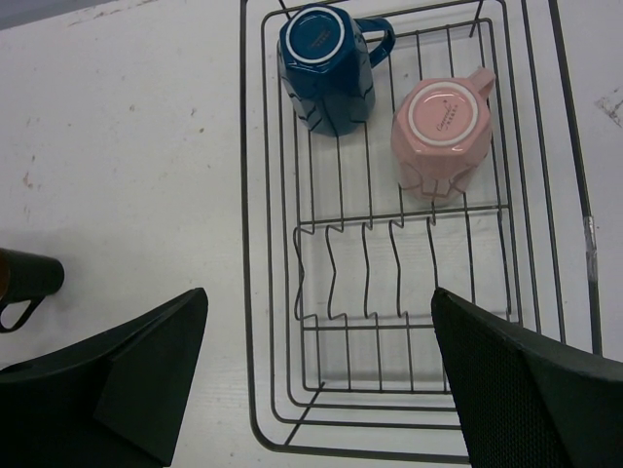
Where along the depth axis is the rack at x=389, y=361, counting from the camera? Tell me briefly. The rack at x=389, y=361 lies at roughly 38.6 cm from the camera.
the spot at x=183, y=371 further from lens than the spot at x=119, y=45 No.
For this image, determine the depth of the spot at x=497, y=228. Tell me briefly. Seen from the camera, the spot at x=497, y=228 lies at a depth of 37.8 cm.
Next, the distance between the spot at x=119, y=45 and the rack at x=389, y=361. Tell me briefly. The Euclidean distance from the spot at x=119, y=45 to the rack at x=389, y=361 measures 52.4 cm.
